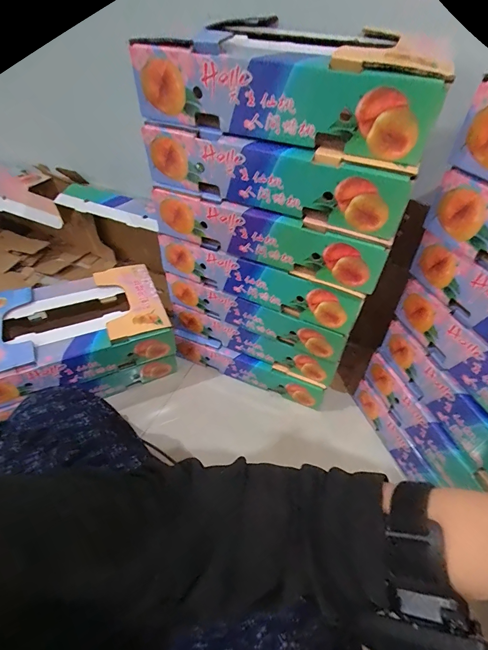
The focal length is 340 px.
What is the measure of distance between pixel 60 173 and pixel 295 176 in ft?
3.178

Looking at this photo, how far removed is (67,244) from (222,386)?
76.1 cm

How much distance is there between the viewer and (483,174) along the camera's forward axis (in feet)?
1.299

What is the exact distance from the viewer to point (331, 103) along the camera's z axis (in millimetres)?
404

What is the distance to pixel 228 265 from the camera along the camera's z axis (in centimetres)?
62.2

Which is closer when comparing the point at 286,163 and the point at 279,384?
the point at 286,163

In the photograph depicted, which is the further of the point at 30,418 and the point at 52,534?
the point at 30,418

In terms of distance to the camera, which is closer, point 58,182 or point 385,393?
point 385,393

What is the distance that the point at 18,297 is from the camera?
0.766 m

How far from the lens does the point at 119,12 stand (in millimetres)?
246

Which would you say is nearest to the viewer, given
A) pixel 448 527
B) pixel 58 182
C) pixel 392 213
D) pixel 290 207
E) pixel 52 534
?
pixel 448 527

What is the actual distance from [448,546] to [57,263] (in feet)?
4.154

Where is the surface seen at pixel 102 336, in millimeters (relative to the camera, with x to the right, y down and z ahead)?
(-293, 24, 701)

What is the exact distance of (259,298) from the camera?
2.115 feet

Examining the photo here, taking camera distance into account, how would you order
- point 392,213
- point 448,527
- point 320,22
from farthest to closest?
point 320,22
point 392,213
point 448,527

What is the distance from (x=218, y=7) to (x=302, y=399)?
2.328 ft

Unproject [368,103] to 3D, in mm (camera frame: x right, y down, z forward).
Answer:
(142, -252, 385)

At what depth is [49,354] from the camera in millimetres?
662

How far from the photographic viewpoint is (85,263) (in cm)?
119.0

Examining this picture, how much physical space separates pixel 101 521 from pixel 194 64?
1.640 ft

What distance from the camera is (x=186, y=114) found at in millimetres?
466

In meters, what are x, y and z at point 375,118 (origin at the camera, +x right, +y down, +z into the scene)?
(0.153, -0.240, 0.393)

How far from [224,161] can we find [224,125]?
46mm
